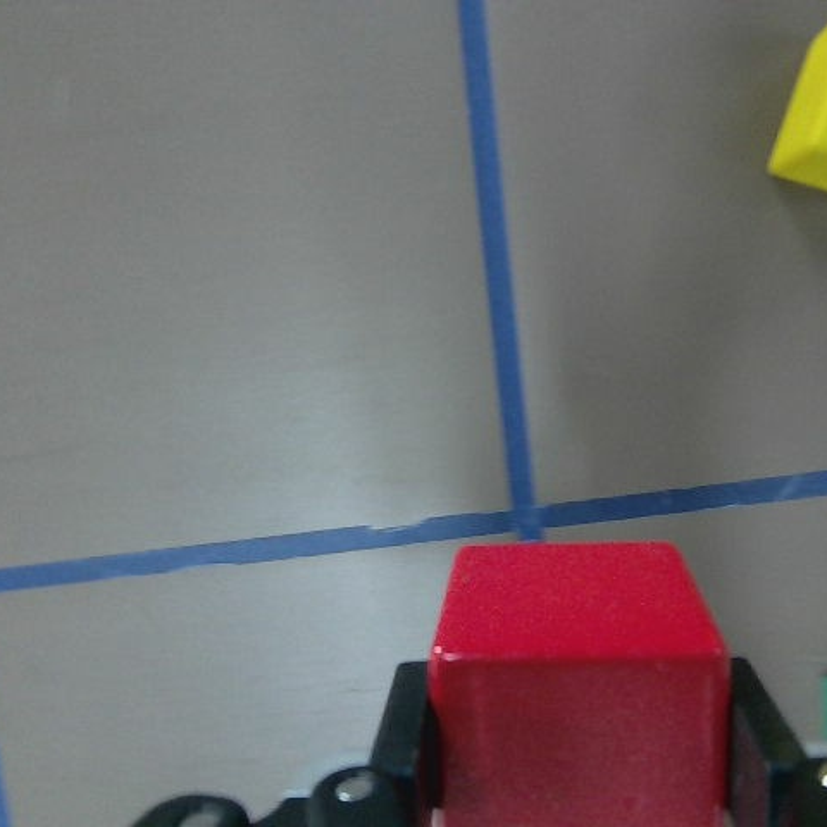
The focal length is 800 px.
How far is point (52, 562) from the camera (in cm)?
30.9
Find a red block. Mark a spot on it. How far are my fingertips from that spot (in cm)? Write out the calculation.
Where the fingertips would meet: pixel (569, 703), depth: about 16.0 cm
Red block: pixel (581, 659), depth: about 13.1 cm
Ahead = object depth - fingertip depth = 13.1 - 16.0 = -2.9 cm
Right of the fingertips: about 0.0 cm
Down from the fingertips: about -1.8 cm
Straight-line distance = sqrt(ahead^2 + right^2 + down^2) = sqrt((-2.9)^2 + 0.0^2 + (-1.8)^2) = 3.4 cm
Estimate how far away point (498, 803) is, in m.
0.136
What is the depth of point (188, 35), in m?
0.285
